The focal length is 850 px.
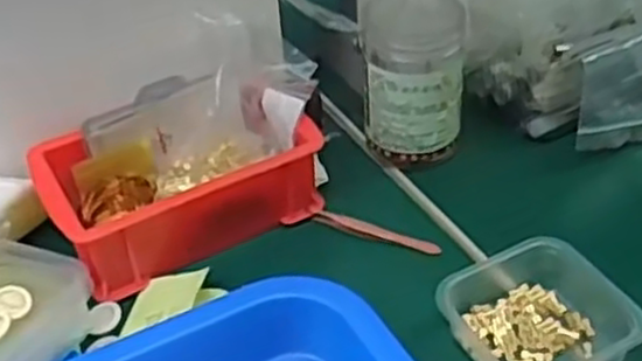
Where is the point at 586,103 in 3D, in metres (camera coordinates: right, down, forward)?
(0.166, -0.048, 0.519)

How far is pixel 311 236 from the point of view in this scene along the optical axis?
0.504m

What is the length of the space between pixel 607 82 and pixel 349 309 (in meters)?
0.241

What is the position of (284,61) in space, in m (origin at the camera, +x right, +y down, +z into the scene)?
(-0.024, -0.077, 0.549)

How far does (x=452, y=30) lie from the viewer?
1.661 ft

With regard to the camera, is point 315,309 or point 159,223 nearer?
point 315,309

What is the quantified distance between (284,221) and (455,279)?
12.6cm

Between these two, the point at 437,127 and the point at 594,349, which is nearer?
the point at 594,349

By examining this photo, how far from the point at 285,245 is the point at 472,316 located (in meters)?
0.126

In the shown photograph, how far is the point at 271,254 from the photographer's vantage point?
50.5cm

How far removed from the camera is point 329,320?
0.406 meters

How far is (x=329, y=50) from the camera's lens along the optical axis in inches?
24.74

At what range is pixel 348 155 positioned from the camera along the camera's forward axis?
0.559 meters

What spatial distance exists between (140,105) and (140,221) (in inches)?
3.15

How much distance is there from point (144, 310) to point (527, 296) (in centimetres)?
20.2

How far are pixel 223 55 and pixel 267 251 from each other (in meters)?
0.119

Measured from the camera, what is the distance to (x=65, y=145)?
1.616 ft

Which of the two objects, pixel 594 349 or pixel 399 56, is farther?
pixel 399 56

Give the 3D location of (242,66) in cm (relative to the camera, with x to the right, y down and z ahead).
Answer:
(-4.6, -6.7, 49.6)

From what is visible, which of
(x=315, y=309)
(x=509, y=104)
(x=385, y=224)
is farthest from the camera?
(x=509, y=104)

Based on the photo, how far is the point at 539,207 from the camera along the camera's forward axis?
55.5cm

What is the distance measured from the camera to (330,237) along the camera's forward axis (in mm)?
502

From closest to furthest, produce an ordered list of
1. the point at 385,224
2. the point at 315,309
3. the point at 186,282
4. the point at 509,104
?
the point at 315,309 < the point at 186,282 < the point at 385,224 < the point at 509,104
